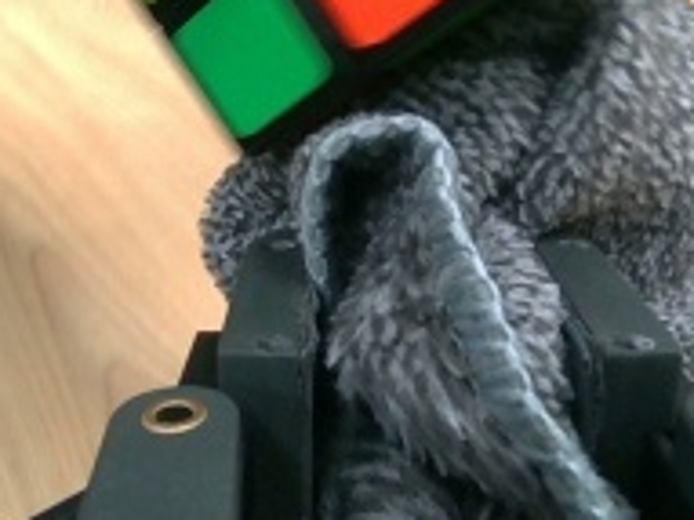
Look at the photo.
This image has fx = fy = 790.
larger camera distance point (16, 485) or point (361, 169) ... point (16, 485)
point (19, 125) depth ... 0.30 m
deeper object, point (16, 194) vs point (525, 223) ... point (16, 194)
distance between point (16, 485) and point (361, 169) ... 0.13 m
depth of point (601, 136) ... 0.09 m
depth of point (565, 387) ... 0.08 m
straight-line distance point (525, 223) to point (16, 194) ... 0.22 m
